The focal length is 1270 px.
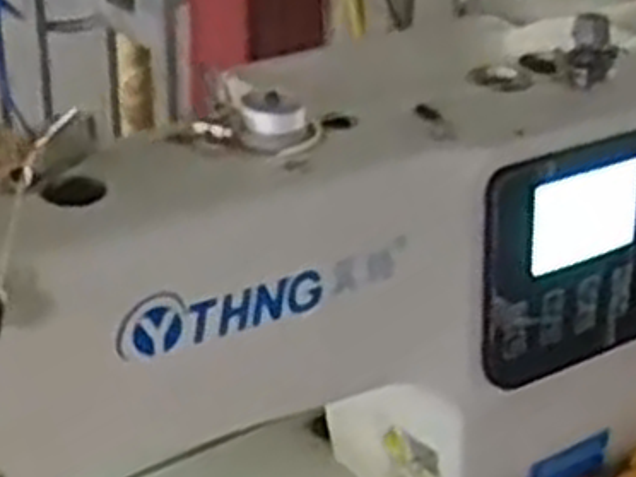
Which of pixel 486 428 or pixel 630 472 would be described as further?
pixel 630 472

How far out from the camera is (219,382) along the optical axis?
0.513m

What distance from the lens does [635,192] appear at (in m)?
0.547

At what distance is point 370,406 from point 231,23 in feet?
2.273

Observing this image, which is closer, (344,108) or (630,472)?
(344,108)

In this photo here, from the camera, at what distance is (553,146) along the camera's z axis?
1.693ft

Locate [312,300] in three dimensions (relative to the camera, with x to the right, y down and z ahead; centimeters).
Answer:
(-0.2, 2.3, 47.4)

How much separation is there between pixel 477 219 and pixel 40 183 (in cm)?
17.0

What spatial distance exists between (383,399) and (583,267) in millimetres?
114

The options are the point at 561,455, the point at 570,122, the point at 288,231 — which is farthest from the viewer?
the point at 561,455

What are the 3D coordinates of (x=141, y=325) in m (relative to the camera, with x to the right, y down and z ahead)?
(-0.061, 0.030, 0.445)

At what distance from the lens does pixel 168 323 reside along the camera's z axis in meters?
0.447

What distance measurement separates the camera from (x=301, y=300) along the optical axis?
0.473 metres

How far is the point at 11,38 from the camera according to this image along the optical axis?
215.6cm

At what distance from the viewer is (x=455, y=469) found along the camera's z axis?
572 millimetres

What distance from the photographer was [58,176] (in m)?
0.465

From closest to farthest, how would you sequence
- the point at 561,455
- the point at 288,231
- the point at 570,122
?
the point at 288,231 < the point at 570,122 < the point at 561,455

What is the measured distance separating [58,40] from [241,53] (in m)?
0.926

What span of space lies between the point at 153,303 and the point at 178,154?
0.064 m

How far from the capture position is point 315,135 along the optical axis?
0.501 meters

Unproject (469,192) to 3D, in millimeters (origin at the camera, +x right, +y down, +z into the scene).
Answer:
(60, -18, 502)

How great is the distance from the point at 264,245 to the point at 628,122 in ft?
0.553
